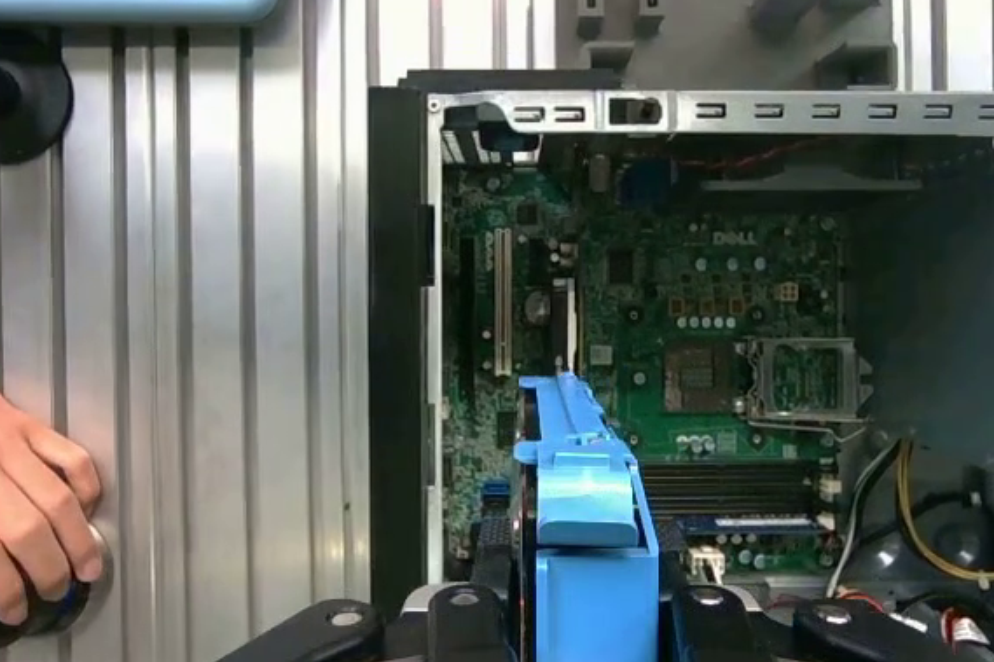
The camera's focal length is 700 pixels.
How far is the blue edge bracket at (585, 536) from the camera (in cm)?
12.5
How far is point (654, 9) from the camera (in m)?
0.40
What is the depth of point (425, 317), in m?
0.26
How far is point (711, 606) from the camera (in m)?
0.11
